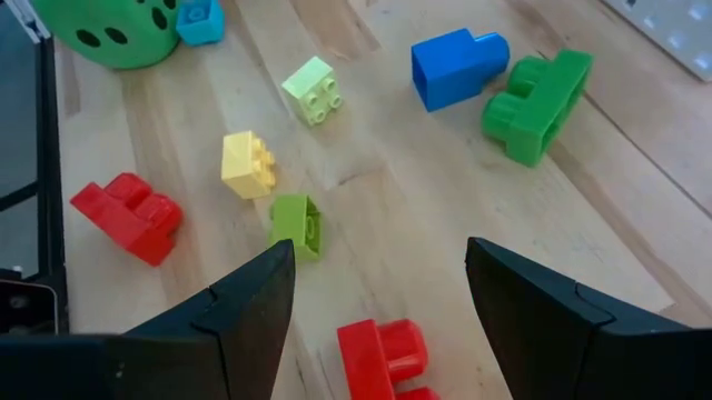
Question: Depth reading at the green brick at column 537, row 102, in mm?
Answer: The green brick at column 537, row 102 sits about 198 mm away.

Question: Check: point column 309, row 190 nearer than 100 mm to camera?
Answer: Nope

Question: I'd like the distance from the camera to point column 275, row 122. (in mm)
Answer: Somewhere near 269 mm.

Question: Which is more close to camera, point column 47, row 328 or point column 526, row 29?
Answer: Point column 47, row 328, I think.

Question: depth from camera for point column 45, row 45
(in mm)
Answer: About 368 mm.

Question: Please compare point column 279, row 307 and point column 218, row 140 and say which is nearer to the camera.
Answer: That would be point column 279, row 307.

